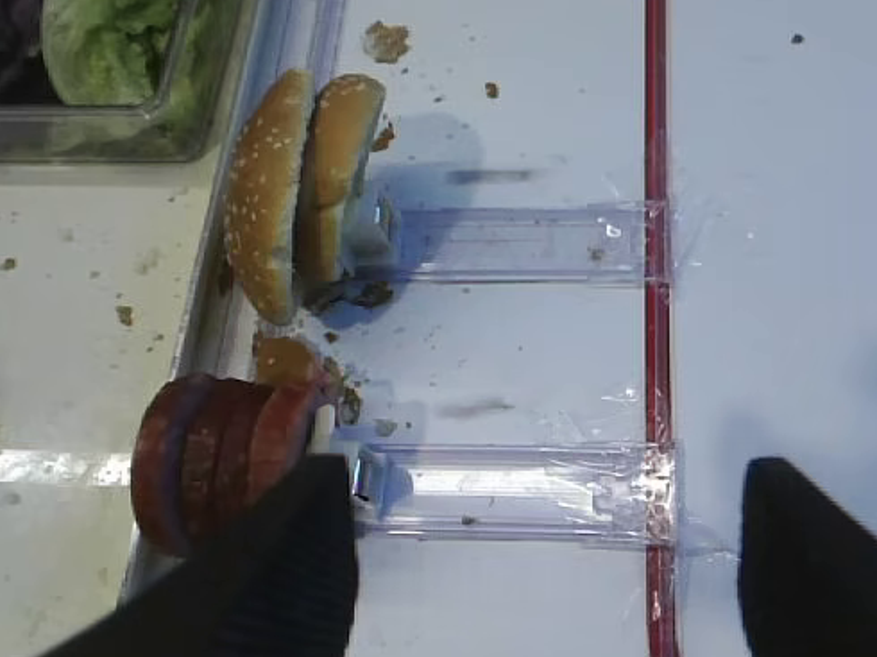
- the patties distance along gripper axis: 16 cm.
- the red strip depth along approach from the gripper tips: 26 cm.
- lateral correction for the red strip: 5 cm to the right.
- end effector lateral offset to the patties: 11 cm to the left.
